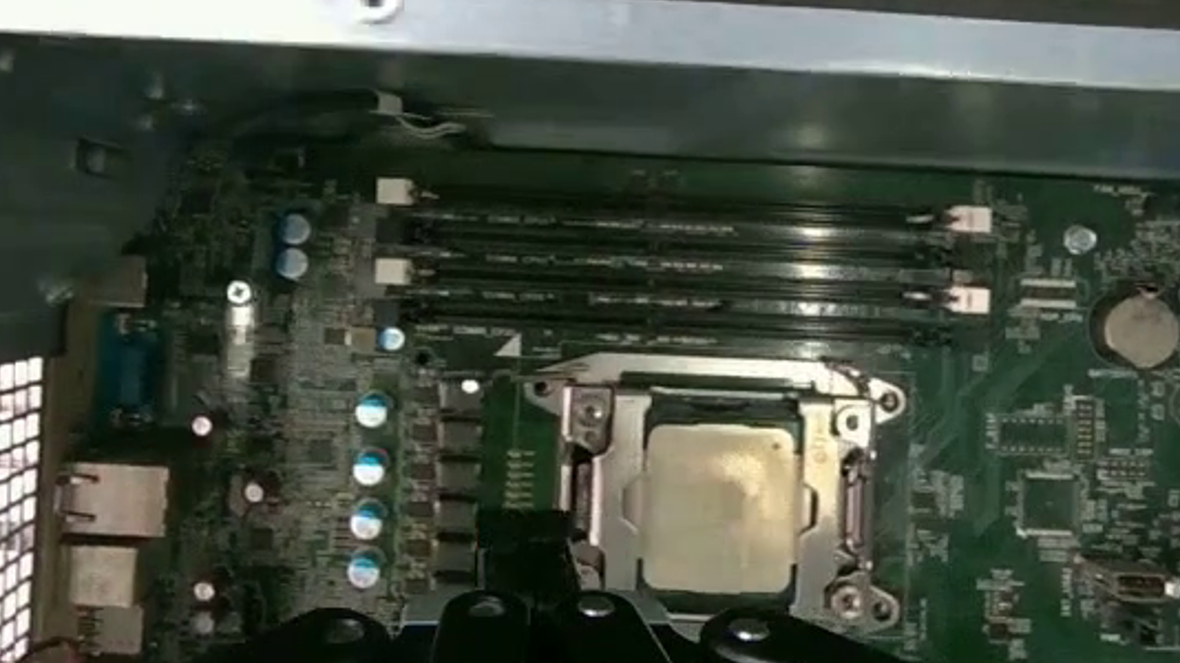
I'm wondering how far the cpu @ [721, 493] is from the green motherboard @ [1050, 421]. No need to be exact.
9cm
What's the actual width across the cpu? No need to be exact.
4cm
